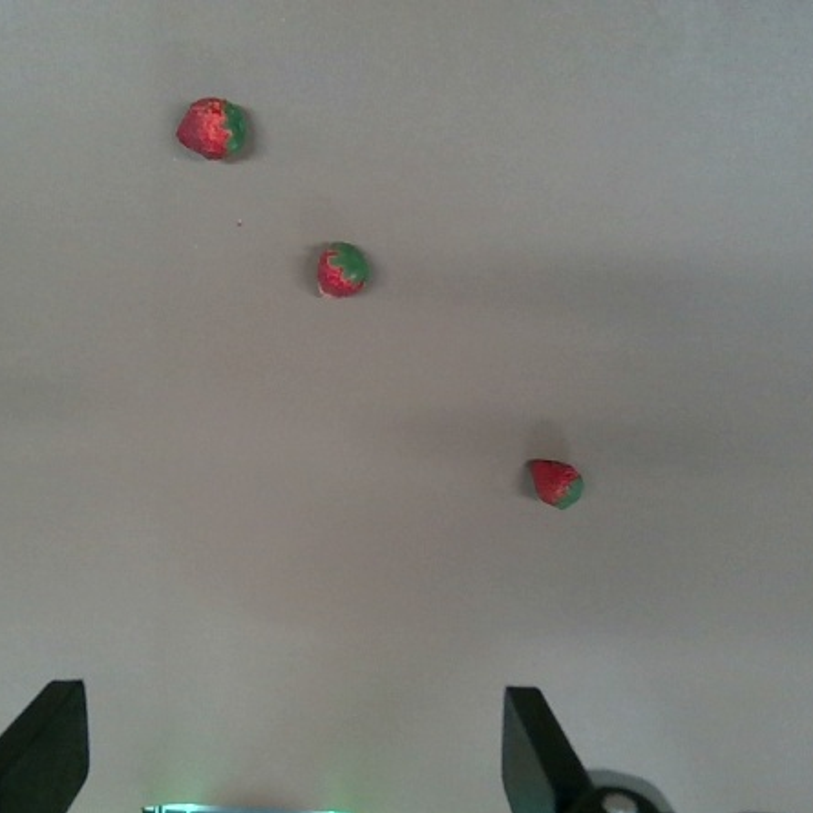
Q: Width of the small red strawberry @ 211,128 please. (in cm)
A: 3.4 cm
